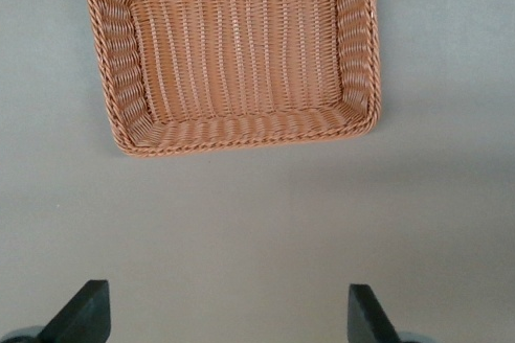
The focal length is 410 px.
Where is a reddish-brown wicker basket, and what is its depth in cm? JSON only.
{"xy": [242, 44], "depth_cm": 55.2}
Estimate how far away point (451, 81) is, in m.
0.568
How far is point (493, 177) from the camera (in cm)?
59.8
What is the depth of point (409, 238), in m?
0.617
